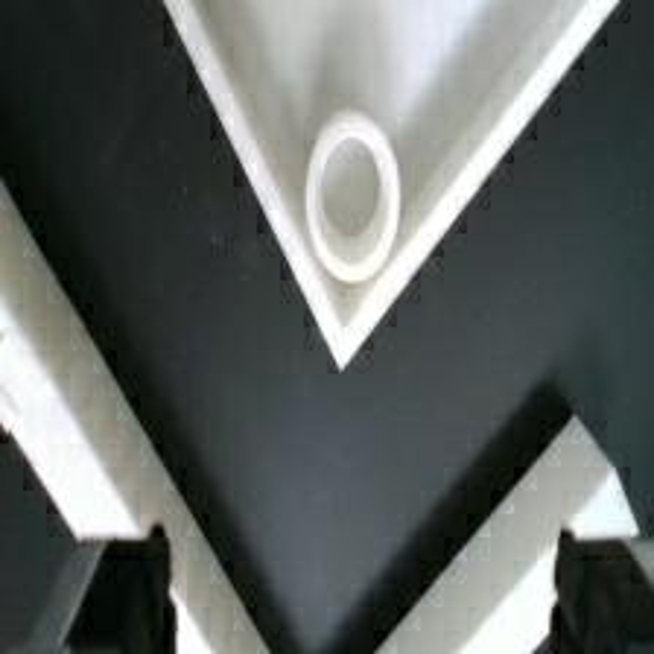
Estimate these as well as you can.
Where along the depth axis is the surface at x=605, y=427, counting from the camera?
20.8 cm
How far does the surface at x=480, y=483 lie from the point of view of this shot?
20.8 cm
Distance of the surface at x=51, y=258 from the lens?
18.5 cm
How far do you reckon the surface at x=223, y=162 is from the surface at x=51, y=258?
7.3 cm
